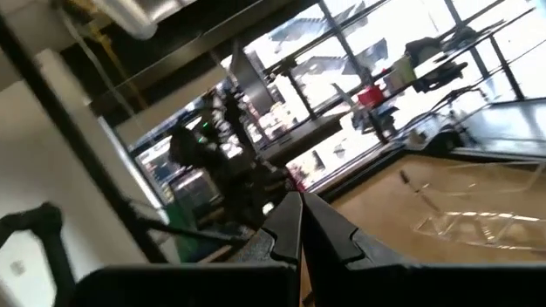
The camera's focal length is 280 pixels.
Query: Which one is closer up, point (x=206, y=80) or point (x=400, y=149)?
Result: point (x=400, y=149)
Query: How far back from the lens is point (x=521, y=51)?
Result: ~3.24 m
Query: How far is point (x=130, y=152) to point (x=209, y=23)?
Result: ~1.70 m
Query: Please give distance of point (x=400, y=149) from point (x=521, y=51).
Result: ~3.74 m
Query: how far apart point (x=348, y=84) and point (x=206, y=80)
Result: ~1.74 m
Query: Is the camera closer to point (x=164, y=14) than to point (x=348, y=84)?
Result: yes
